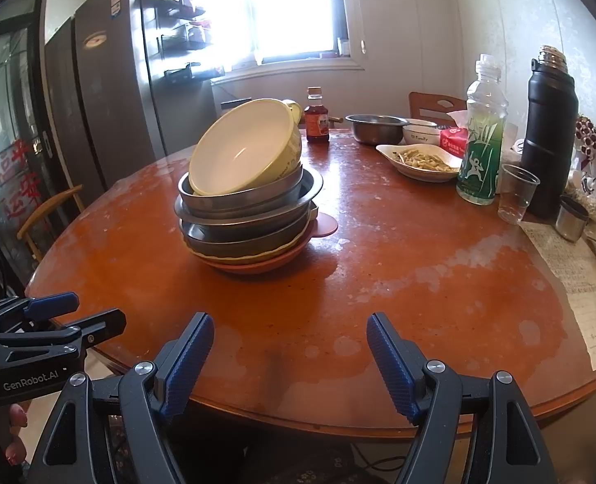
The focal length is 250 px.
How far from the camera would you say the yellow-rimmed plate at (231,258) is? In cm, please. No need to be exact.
20cm
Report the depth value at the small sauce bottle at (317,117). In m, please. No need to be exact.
0.59m
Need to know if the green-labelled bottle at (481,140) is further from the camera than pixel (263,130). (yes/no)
Yes
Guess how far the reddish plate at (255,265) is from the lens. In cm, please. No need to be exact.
21cm
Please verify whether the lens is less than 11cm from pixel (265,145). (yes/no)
No
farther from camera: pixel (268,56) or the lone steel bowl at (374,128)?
Pixel (268,56)
